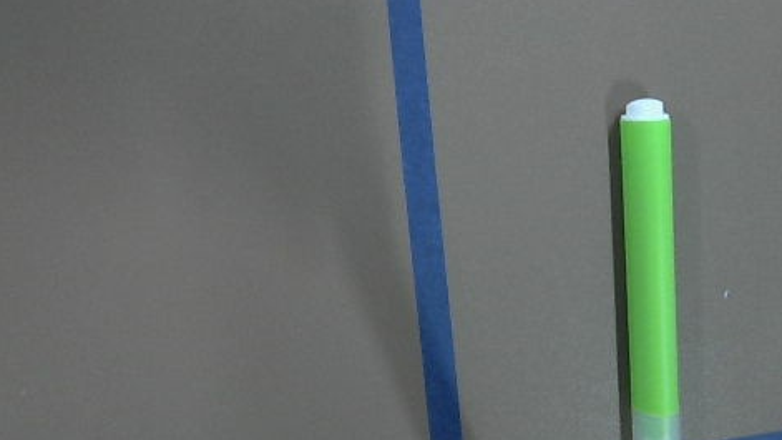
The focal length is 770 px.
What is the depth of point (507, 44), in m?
0.239
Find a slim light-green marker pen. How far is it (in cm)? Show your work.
Position in the image: (643, 125)
Opposite edges: (628, 306), (674, 304)
Apparent span = √((674 − 628)² + (306 − 304)²) = 46 px
Physical span ≈ 1.4 cm
Distance = focal length × physical span / apparent span = 770 × 1.4 / 46 = 23.4 cm
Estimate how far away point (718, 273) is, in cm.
25.5
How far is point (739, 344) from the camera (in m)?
0.258
